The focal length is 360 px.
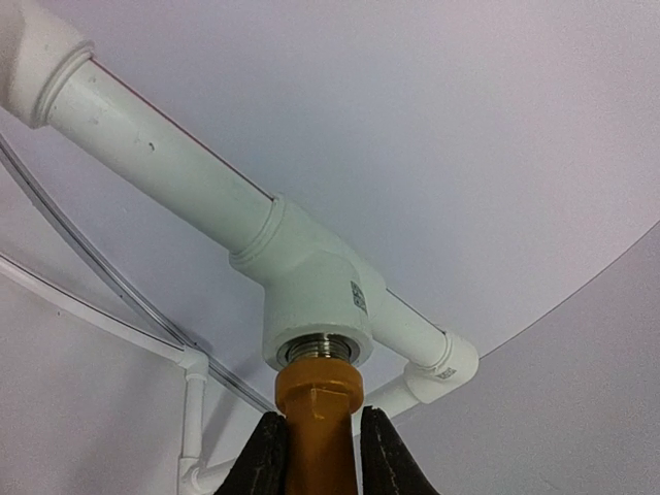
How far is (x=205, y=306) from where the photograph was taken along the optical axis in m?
0.53

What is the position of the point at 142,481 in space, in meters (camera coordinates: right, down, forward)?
(-0.219, 0.284, 0.332)

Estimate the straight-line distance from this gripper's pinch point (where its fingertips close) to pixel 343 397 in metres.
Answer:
0.009

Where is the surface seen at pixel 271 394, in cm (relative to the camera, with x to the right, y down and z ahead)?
(-9.1, 26.2, 59.8)

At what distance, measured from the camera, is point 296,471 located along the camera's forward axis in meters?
0.08

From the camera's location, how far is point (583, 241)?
16.52 inches

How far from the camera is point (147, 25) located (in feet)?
1.18

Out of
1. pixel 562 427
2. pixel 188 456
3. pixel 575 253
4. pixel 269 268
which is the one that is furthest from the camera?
pixel 575 253

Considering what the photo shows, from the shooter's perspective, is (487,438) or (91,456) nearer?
(91,456)

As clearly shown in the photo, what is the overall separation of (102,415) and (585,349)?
2.076ft

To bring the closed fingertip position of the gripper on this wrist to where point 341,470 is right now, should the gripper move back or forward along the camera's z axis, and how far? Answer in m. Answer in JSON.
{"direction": "back", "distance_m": 0.017}

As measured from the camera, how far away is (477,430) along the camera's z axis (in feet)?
1.39

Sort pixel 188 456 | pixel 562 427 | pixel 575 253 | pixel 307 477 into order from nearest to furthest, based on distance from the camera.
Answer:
pixel 307 477 → pixel 562 427 → pixel 188 456 → pixel 575 253

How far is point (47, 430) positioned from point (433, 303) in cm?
52.7

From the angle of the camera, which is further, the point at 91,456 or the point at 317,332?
the point at 91,456

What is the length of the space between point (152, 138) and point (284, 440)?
0.306ft

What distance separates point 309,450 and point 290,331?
0.132 ft

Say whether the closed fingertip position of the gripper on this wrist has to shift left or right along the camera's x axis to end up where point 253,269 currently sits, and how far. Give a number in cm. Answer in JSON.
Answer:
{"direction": "left", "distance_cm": 2.7}

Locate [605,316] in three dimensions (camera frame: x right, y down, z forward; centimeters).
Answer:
(39.6, 9.5, 38.2)

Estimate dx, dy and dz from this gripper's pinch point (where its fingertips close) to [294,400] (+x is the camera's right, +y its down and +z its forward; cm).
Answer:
(-1.0, -0.8, 0.1)

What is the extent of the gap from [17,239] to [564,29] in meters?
0.78

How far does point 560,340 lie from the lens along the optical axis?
423 millimetres

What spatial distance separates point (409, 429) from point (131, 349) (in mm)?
452

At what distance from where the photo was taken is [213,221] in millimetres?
114

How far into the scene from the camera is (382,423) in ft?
0.27

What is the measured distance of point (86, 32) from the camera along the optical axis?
0.36 metres
